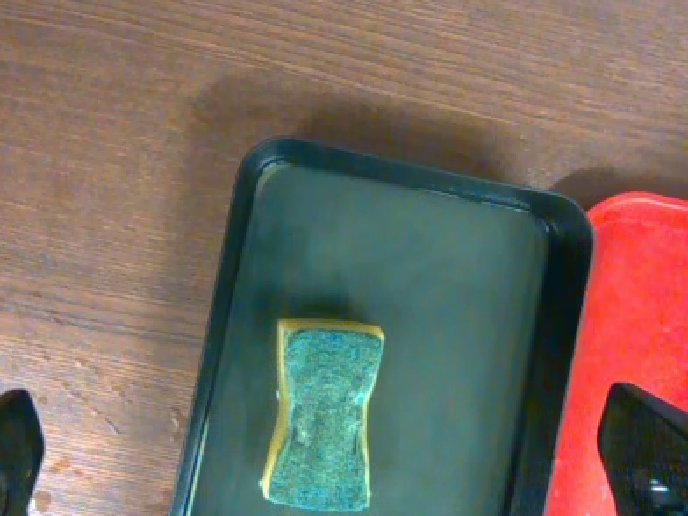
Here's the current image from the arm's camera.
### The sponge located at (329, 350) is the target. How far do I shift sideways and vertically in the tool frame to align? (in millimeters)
2 mm right, 120 mm down.

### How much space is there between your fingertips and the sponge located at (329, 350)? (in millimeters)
About 204 mm.

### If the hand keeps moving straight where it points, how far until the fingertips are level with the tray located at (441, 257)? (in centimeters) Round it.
About 21 cm.

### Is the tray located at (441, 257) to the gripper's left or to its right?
Right.

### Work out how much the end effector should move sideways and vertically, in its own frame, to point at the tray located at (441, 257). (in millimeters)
67 mm right, 93 mm down.

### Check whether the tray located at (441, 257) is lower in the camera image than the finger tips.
No.

